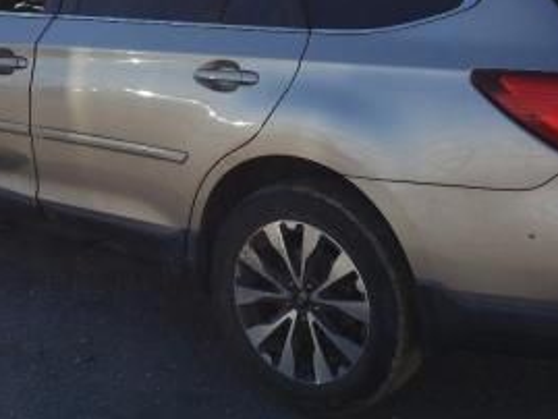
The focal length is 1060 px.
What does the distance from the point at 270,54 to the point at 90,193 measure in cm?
103

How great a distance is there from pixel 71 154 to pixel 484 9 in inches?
68.1

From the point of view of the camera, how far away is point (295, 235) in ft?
11.5

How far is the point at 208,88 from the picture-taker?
3593 millimetres

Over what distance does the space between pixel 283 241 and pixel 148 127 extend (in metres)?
0.67

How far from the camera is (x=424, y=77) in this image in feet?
10.3

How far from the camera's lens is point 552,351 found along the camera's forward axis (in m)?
3.18

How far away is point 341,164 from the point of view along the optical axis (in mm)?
3298

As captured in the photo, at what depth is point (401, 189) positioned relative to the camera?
10.5 ft

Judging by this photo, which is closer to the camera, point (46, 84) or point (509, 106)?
point (509, 106)

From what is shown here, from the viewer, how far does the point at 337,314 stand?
3.50 meters

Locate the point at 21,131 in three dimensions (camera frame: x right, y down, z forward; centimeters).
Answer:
(-103, -31, 422)

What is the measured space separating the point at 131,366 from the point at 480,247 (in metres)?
1.52

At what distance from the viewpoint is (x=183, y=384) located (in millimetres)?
3889

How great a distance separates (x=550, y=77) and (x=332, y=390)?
1265 millimetres

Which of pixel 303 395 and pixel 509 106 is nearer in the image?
pixel 509 106

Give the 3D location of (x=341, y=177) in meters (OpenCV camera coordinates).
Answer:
(0.20, -0.10, 3.38)

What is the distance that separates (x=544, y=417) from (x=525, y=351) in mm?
589

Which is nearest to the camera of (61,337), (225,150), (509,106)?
(509,106)

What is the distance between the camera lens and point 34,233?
5.34m

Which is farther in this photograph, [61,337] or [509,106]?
[61,337]

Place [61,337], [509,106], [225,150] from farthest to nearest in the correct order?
1. [61,337]
2. [225,150]
3. [509,106]

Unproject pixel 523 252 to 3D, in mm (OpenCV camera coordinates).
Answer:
(702, 120, 3074)
